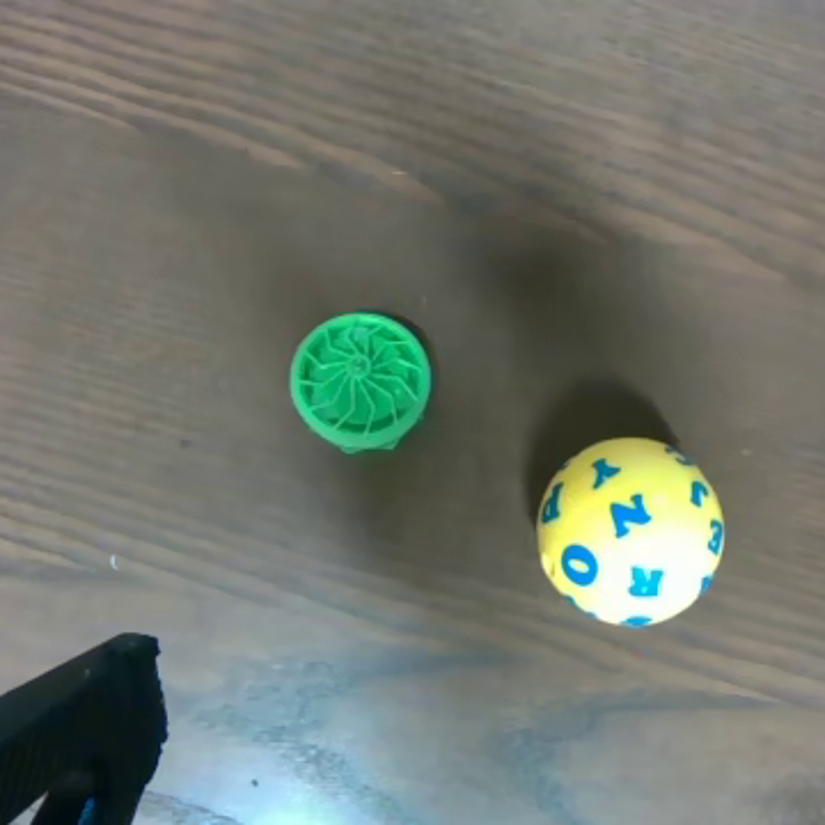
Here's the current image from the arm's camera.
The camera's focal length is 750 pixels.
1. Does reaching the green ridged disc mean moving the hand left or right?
left
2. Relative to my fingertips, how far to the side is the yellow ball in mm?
right by 40
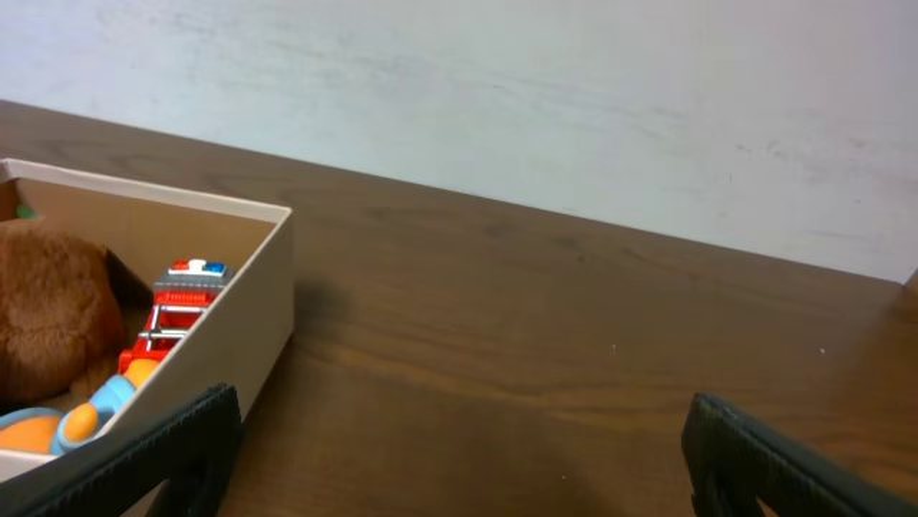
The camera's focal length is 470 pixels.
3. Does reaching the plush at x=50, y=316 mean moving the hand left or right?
left
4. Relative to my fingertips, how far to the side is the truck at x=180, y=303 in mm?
left by 151
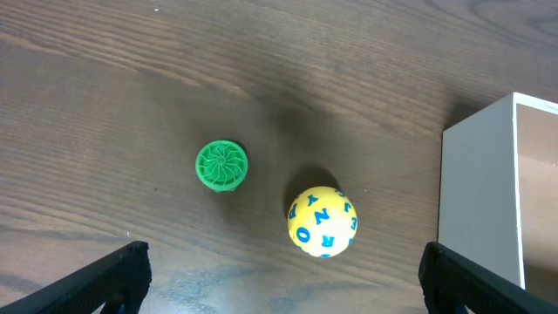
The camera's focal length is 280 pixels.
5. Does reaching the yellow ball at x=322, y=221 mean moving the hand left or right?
right
